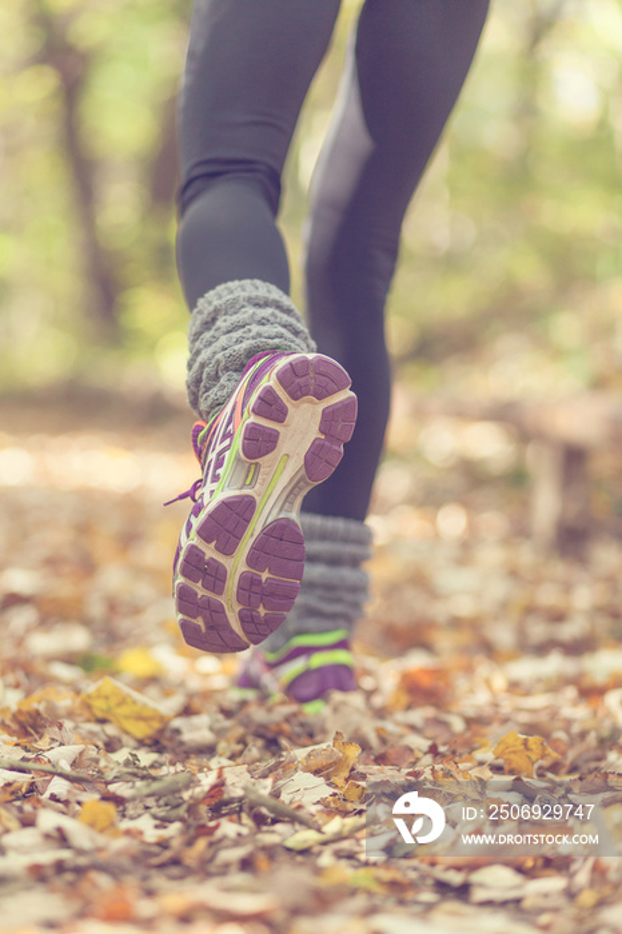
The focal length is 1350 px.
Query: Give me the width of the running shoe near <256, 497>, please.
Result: 83 mm
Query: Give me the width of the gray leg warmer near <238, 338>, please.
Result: 118 mm
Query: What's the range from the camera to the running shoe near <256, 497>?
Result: 1063 mm
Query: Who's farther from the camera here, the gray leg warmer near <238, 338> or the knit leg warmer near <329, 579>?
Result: the knit leg warmer
